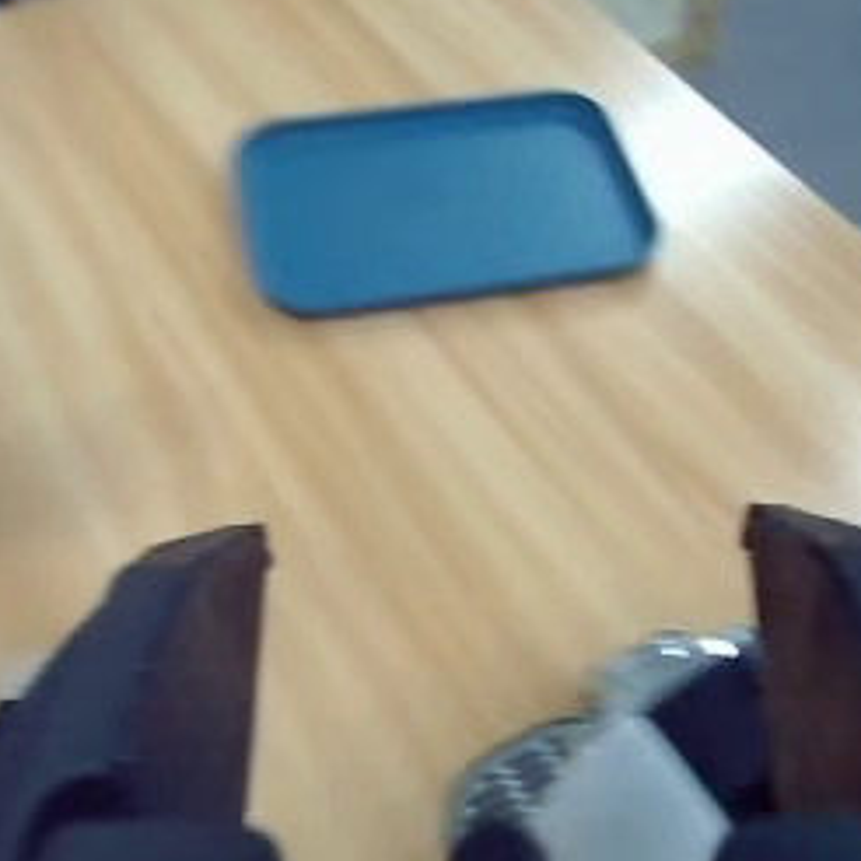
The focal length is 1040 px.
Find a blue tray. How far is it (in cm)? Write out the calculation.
Location: (453, 197)
Edges: (246, 226), (635, 175)
Span in the image = √((635 − 246)² + (226 − 175)²) = 392 px
Actual span ≈ 24.3 cm
Distance from the camera = focal length × actual span ÷ span in the image = 1040 × 24.3 ÷ 392 = 64.5 cm
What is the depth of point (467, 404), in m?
0.552
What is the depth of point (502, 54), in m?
0.732
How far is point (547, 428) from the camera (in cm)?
54.4
